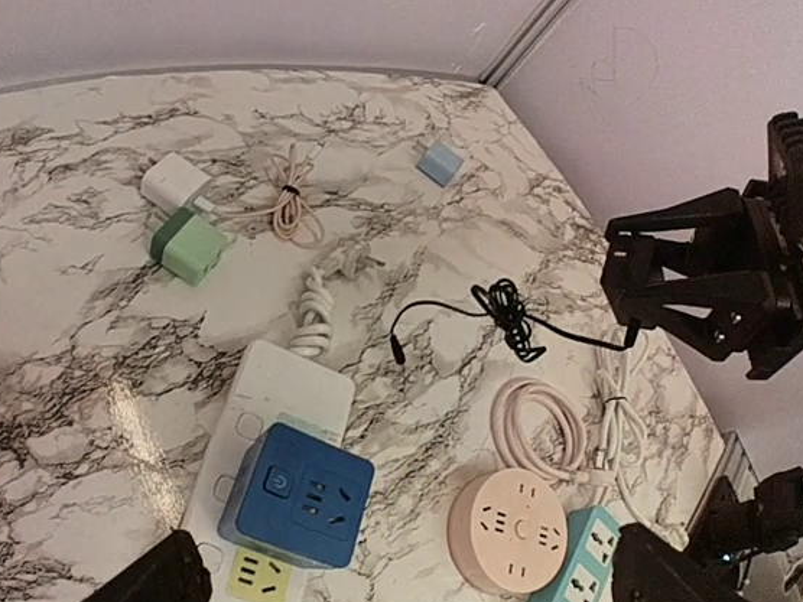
[request] The white power strip at pixel 257,591 should sit in the middle of the final image. Trimming is not allowed, only adding canvas: which side, right or left?
[reply] left
[request] Sweeping upward from the bottom border of the picture, would the white power strip at pixel 257,591 be reached before the power button at pixel 276,485?
[reply] yes
